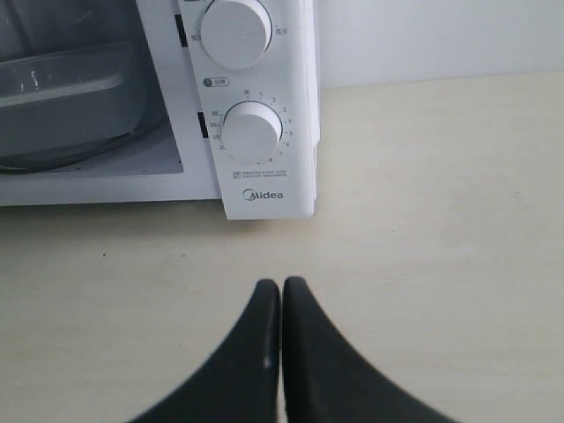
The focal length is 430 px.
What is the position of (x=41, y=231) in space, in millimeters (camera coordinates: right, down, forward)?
(-239, 39, 439)

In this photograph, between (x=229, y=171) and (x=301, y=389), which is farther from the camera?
(x=229, y=171)

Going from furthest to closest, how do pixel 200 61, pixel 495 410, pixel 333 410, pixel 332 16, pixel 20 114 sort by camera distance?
pixel 332 16
pixel 20 114
pixel 200 61
pixel 495 410
pixel 333 410

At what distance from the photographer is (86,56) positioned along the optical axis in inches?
19.56

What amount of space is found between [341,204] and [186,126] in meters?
0.168

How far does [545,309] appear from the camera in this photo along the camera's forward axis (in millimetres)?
307

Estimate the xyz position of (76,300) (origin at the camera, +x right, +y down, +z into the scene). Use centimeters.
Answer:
(-16.8, 8.8, 36.0)

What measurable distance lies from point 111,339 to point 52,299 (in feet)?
0.255

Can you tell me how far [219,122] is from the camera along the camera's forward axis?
1.098ft

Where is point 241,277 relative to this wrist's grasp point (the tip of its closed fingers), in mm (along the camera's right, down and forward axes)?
(-33, 39, 242)

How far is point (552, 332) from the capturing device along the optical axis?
0.292 m

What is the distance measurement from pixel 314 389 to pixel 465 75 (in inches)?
25.50

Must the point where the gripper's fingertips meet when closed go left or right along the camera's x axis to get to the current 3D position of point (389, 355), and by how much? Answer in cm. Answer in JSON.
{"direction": "right", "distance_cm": 7.3}

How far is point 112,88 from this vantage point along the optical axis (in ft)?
1.414

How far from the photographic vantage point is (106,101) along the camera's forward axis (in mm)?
438

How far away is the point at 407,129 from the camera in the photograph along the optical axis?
0.537 m

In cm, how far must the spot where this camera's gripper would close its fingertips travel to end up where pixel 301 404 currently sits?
5.5

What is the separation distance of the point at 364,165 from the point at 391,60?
0.725 feet

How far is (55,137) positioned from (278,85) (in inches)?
10.67

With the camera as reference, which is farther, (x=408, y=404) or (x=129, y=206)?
(x=129, y=206)

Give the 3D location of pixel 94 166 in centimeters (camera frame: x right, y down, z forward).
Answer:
(-18.6, -2.6, 43.6)

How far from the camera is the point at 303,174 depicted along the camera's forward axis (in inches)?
14.08

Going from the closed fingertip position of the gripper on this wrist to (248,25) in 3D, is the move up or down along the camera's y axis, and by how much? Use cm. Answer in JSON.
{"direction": "up", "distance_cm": 13.8}

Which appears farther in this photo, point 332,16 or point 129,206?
point 332,16

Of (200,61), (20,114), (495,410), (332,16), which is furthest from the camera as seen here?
(332,16)

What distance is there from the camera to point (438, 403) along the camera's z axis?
262 millimetres

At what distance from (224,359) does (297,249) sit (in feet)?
1.006
